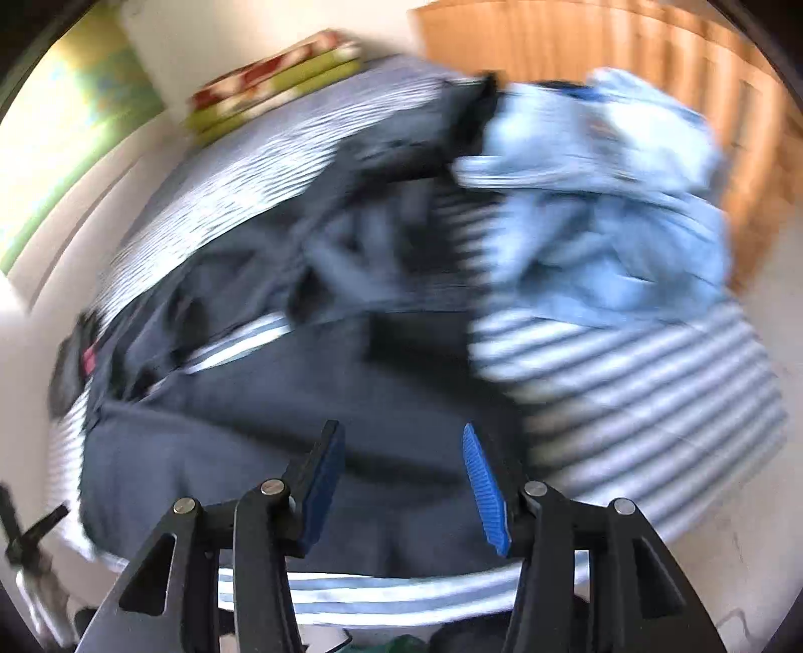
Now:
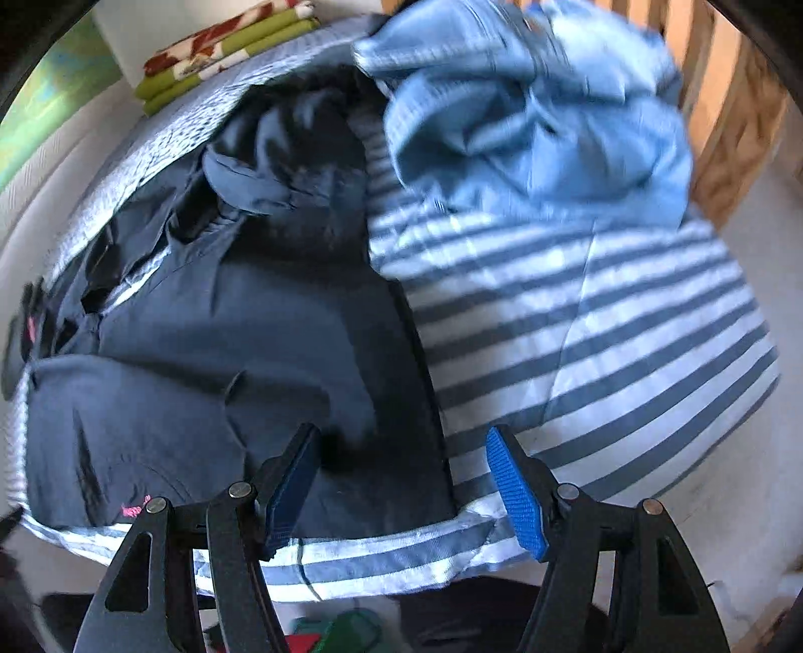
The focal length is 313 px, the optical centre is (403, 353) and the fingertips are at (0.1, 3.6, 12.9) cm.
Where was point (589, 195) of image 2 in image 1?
[645, 301]
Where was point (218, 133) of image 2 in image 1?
[323, 221]
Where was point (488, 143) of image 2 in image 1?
[570, 257]
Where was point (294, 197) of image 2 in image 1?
[407, 303]
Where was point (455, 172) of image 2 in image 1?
[540, 281]
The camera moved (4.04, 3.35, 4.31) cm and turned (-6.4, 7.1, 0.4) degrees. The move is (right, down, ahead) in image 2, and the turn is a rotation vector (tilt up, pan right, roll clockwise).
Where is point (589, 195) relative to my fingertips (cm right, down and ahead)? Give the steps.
Match in image 1: (645, 301)
Lens distortion: too large to triangulate
Estimated depth: about 14.0 cm
Right of the camera: about 10.8 cm
Down from the camera: about -9.1 cm
Offset = (right, down, depth) - fingertips = (10.8, -9.1, 14.0) - (0.1, 3.6, 12.9) = (10.7, -12.7, 1.1) cm
Between the fingers? no
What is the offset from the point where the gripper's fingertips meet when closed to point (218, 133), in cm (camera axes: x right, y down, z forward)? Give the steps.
Match in image 1: (323, 221)
Lens distortion: too large to triangulate
Estimated depth: about 16.6 cm
Right of the camera: about -14.4 cm
Down from the camera: about -17.2 cm
Offset = (right, down, depth) - fingertips = (-14.4, -17.2, 16.6) - (0.1, 3.6, 12.9) = (-14.5, -20.8, 3.7) cm
Between the fingers? no
